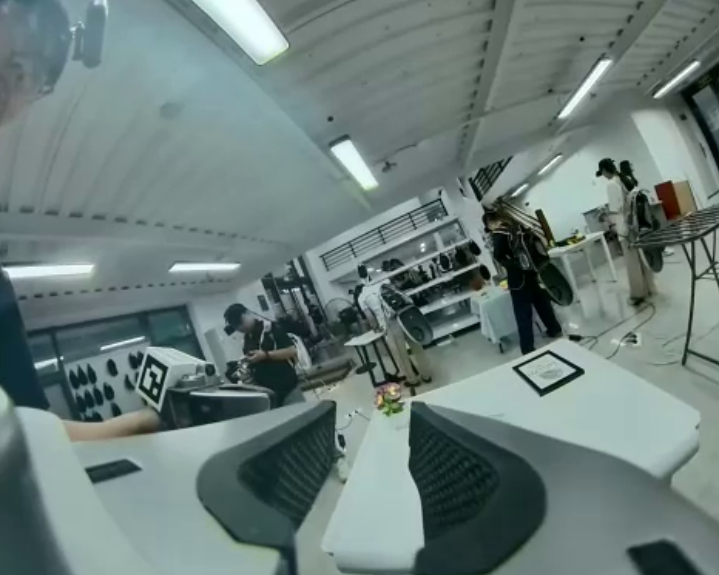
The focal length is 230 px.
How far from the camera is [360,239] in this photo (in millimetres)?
4767

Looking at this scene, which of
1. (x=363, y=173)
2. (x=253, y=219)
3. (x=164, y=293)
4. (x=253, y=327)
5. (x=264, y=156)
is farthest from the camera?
(x=164, y=293)

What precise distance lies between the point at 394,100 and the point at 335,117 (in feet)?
2.117

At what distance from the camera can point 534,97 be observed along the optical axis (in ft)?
7.297

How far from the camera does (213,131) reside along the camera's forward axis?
5.201ft

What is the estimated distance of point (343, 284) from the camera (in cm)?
481.6

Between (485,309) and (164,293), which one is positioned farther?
(164,293)

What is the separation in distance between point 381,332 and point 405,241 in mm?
1912

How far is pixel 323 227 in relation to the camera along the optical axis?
4.557 meters

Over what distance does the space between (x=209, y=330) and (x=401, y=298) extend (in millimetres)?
3922

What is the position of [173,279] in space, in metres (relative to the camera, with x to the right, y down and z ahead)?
(-3.475, -0.151, 3.771)

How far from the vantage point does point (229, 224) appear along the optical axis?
3.085m

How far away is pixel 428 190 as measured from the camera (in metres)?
4.112

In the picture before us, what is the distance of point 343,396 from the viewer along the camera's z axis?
330.9cm

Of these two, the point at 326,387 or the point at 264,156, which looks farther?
the point at 326,387

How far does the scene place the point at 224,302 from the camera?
4845 mm

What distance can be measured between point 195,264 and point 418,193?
3.904 meters

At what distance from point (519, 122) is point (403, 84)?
9.086 ft

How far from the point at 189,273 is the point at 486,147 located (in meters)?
6.108

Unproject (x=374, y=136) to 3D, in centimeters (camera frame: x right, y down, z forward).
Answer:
(15.0, -183.5, 253.4)

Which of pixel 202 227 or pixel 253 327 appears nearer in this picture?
pixel 253 327

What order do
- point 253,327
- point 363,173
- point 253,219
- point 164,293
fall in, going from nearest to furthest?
point 253,327 < point 363,173 < point 253,219 < point 164,293

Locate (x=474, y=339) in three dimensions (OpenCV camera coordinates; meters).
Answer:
(1.712, 0.790, 3.180)
